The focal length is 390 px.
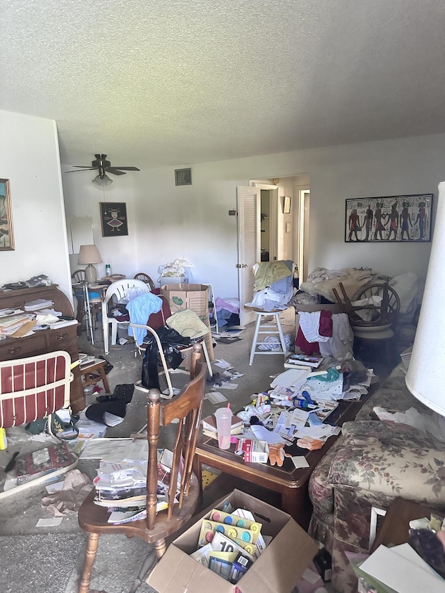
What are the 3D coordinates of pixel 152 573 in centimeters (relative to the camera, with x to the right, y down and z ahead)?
(-24, 95, 134)

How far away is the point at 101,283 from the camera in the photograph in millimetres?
5574

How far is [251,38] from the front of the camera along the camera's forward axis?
1999mm

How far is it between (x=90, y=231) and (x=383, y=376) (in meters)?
4.57

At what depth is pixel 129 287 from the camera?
4.50 meters

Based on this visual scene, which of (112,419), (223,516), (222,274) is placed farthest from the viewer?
(222,274)

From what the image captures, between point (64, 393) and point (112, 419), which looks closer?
point (64, 393)

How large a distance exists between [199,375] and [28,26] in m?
1.82

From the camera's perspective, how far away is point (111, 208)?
6.30 m

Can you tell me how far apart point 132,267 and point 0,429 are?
4396 mm

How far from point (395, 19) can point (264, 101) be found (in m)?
1.27

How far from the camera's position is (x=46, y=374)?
7.32ft

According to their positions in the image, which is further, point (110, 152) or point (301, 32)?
point (110, 152)

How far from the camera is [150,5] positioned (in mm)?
1676

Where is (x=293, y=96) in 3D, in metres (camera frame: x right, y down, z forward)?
(0.53, -1.49, 2.91)

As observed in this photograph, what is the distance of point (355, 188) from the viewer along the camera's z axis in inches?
189

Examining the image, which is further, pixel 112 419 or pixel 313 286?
pixel 313 286

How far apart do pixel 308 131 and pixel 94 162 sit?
8.04 feet

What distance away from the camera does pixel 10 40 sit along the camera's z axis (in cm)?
199

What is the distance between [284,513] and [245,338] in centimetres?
362

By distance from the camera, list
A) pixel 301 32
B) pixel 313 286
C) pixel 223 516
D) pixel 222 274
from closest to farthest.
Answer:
pixel 223 516, pixel 301 32, pixel 313 286, pixel 222 274

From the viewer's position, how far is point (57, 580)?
167 centimetres

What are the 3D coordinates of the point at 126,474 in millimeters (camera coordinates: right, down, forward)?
(-387, 714, 1570)
